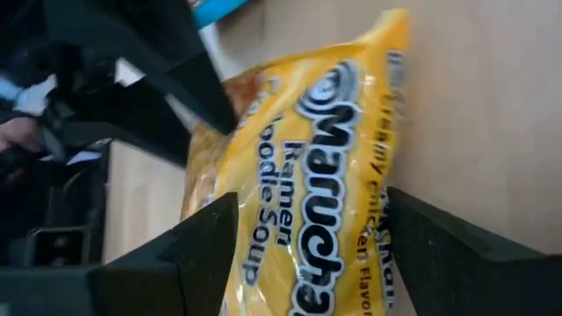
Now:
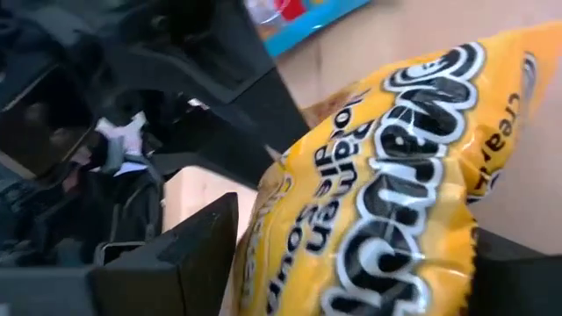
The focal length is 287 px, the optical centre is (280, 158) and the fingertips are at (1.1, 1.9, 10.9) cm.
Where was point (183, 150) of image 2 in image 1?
[98, 120]
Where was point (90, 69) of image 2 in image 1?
out of view
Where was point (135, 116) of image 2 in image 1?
[48, 77]
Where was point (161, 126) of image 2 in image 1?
[72, 94]
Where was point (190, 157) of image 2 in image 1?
[107, 129]
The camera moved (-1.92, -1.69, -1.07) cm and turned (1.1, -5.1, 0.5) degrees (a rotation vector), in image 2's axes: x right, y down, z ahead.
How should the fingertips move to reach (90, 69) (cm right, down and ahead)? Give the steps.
Same point in image 1: out of view, so can't triangulate
Estimated depth ≈ 12.3 cm
Right of the camera ≈ -8.3 cm
Down from the camera ≈ -3.9 cm
Offset = (right, down, depth) - fingertips = (-8.3, -3.9, 12.3) - (1.1, 1.9, 10.9) = (-9.4, -5.8, 1.4) cm
Is that point where the fingertips would close? no
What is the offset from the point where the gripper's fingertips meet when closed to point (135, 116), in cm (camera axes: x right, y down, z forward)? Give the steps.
Same point in image 1: (48, 77)
Lens distortion: small
Without the rotation = (48, 77) rotated by (-1.1, 5.1, -0.5) degrees = (88, 90)
Shift in x = 88 - 135 = -47 px
Pixels from centre = 88 - 280 = -192 px
Depth = (focal length * move right - pixels from centre * move ahead) / shift = (287 * (-1.92) - (-192) * (-1.07)) / (-47) = (-551.04 - 205.44) / (-47) = -756.48 / (-47) = 16.1 cm
Right of the camera = (x - centre x) * depth / focal length = (135 - 280) * 16.1 / 287 = -8.1 cm
Down from the camera = (y - centre y) * depth / focal length = (116 - 158) * 16.1 / 287 = -2.4 cm
Offset = (right, down, depth) - fingertips = (-8.1, -2.4, 16.1) - (1.1, 1.9, 10.9) = (-9.2, -4.3, 5.2) cm
Is that point where the fingertips would close? no
